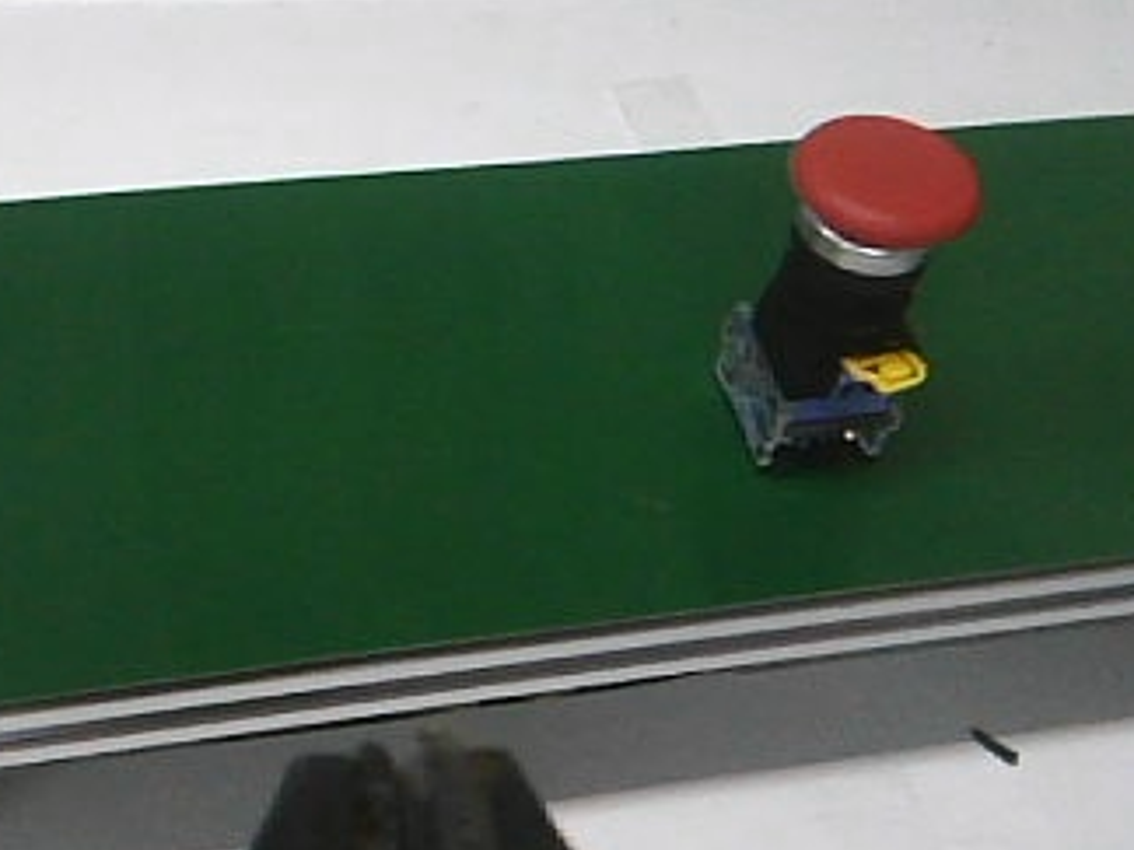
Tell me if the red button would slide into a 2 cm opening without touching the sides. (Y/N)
N
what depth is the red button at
Around 34.5 cm.
